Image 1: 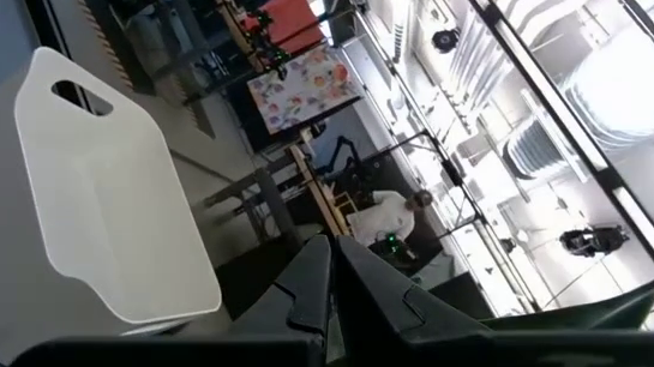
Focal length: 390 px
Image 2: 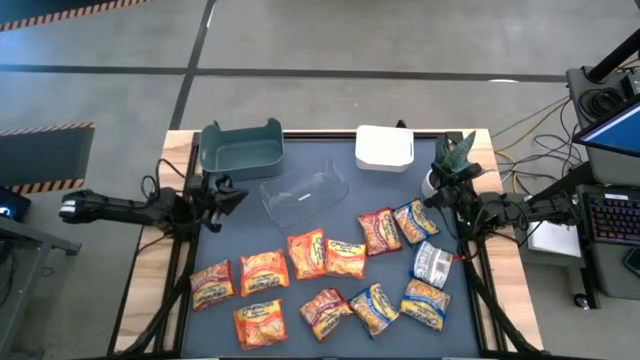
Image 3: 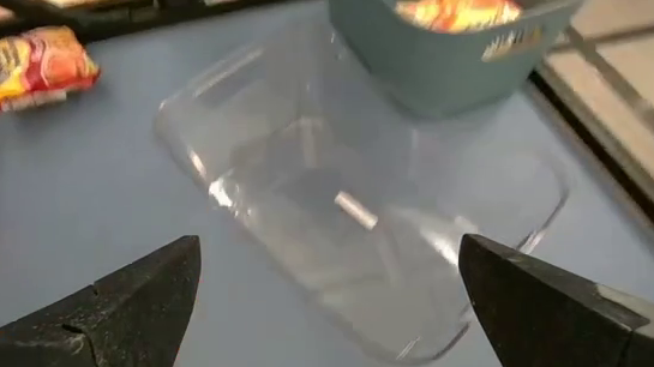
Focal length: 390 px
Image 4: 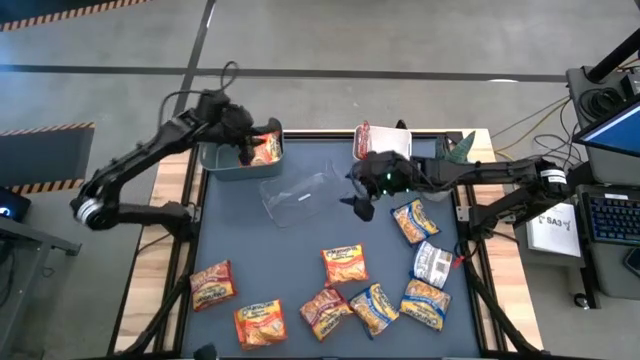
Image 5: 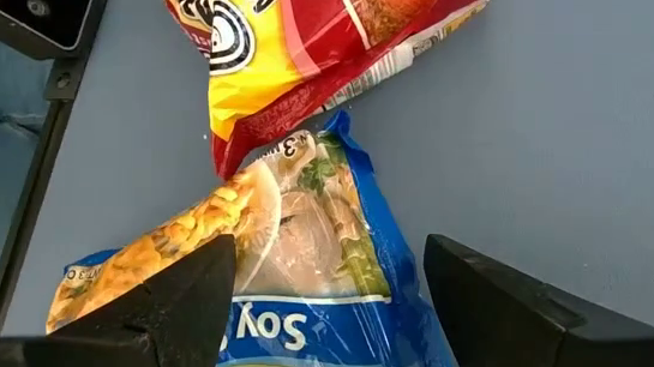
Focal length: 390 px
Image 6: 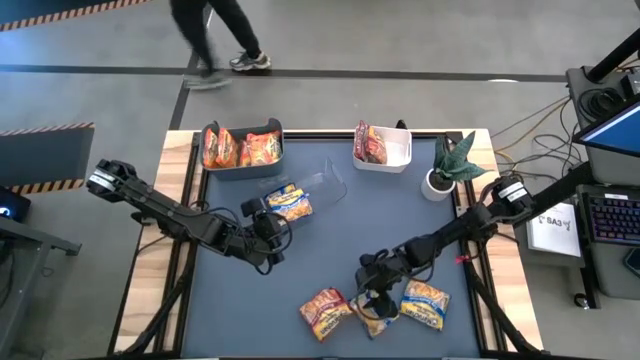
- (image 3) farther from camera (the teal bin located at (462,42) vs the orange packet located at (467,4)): the orange packet
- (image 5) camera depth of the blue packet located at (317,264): 0.10 m
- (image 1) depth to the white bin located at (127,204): 0.34 m
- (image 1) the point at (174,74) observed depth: 3.60 m
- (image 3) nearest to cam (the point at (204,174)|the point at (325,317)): the point at (325,317)
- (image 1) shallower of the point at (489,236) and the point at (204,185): the point at (204,185)
